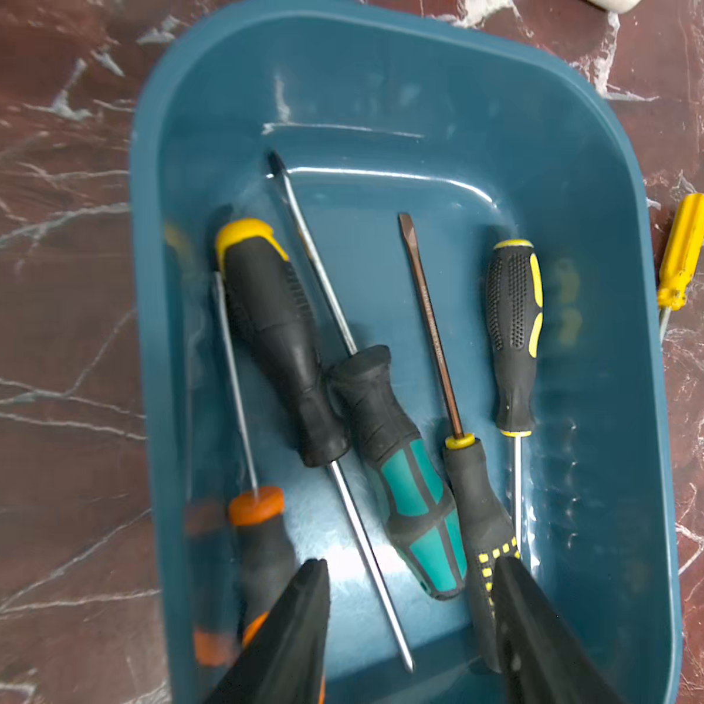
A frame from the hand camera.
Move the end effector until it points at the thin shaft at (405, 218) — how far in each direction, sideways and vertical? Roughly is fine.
left 0 cm, up 6 cm
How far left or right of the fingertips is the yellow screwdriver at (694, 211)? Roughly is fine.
right 17 cm
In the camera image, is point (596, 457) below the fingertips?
no
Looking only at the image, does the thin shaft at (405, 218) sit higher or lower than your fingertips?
higher
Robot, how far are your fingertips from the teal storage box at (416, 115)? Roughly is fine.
14 cm
